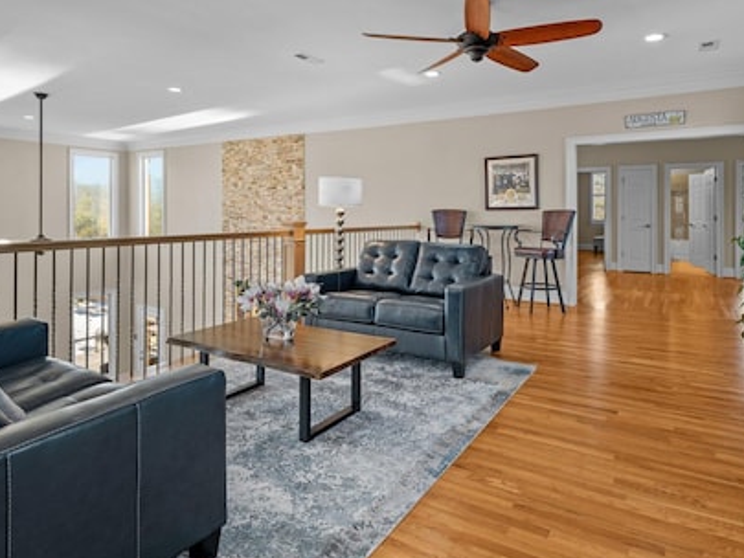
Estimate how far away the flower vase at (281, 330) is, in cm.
286.9
